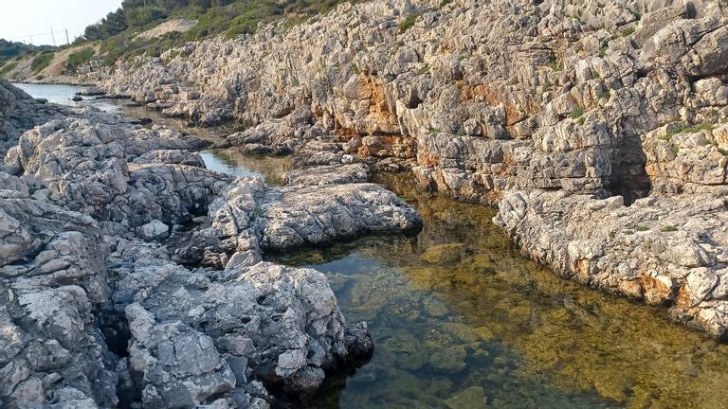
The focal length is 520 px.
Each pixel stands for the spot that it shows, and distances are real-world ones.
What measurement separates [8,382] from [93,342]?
9.89 feet

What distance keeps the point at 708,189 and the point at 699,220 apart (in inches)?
134

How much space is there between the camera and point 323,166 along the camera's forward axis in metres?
48.4

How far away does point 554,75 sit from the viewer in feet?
116

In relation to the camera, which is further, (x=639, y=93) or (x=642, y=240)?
(x=639, y=93)

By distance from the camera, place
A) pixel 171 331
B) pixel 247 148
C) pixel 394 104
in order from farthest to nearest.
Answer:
1. pixel 247 148
2. pixel 394 104
3. pixel 171 331

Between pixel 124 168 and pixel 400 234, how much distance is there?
61.6 feet

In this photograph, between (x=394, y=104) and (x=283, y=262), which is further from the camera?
(x=394, y=104)

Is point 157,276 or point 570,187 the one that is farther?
point 570,187

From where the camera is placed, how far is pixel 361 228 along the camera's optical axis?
33.3 metres

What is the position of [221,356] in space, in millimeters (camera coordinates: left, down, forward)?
(4813, 5133, 17453)

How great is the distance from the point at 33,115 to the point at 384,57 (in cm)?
3985

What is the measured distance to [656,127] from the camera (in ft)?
96.9

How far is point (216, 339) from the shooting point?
18031mm

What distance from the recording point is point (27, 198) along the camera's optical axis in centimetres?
2042

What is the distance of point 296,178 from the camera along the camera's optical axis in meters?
43.9

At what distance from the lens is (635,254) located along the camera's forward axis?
23672 mm

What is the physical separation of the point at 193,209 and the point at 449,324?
70.5 ft

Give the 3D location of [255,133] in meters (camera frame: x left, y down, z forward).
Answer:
(13.07, -8.62, 62.31)

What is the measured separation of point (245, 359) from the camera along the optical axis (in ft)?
58.0

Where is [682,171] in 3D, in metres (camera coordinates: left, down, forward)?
(-16.64, -1.71, 26.98)

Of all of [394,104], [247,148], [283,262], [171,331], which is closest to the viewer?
[171,331]

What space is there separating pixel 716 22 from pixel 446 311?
72.6 feet
